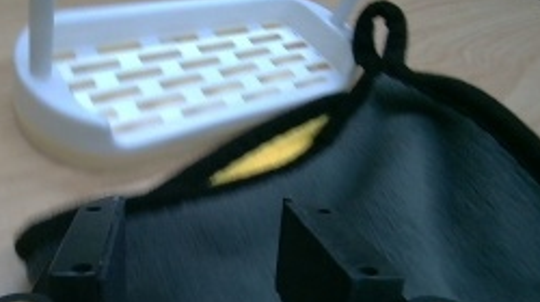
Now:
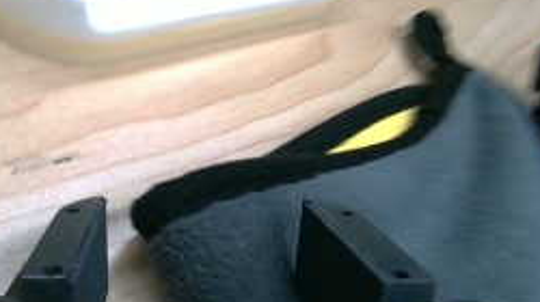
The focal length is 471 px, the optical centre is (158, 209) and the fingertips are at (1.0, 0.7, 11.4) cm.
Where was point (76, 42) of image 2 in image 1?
[103, 156]
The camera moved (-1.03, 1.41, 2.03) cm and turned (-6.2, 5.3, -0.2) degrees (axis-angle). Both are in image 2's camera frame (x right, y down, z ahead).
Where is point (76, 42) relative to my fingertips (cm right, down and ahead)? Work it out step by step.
Same point in image 1: (103, 156)
Lens distortion: small
Without the rotation = (103, 156) rotated by (6.2, -5.3, 0.2) degrees = (57, 102)
Shift in y = 102 - 42 = 60 px
Pixels from centre = 102 - 209 = -107 px
Depth = (focal length * move down - pixels from centre * move ahead) / shift = (471 * 1.41 - (-107) * 2.03) / 60 = (664.11 - (-217.21)) / 60 = 881.32 / 60 = 14.7 cm
Right of the camera = (x - centre x) * depth / focal length = (76 - 158) * 14.7 / 471 = -2.6 cm
Down from the camera = (y - centre y) * depth / focal length = (42 - 209) * 14.7 / 471 = -5.2 cm
Offset = (right, down, depth) - fingertips = (-2.6, -5.2, 14.7) - (1.0, 0.7, 11.4) = (-3.6, -5.9, 3.3) cm
Between the fingers? no
